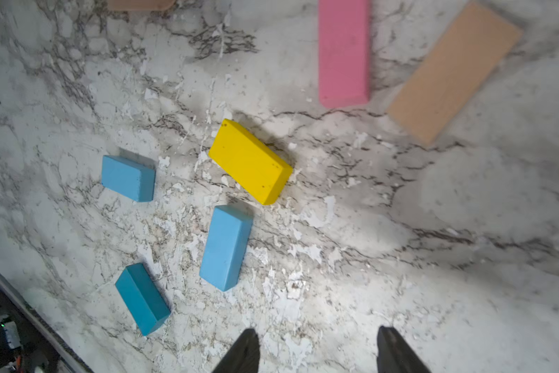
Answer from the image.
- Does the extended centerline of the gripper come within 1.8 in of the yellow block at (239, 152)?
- No
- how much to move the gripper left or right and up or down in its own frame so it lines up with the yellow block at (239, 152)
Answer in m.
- 0.053 m left; 0.046 m up
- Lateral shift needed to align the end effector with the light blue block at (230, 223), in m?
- 0.063 m left
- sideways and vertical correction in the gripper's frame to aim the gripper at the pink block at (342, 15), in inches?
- 0.6 in right; 4.7 in up
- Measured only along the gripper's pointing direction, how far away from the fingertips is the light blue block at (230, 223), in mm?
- 92 mm
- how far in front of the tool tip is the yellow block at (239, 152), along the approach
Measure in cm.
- 10.5 cm
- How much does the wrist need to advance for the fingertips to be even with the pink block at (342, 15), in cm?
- 10.7 cm
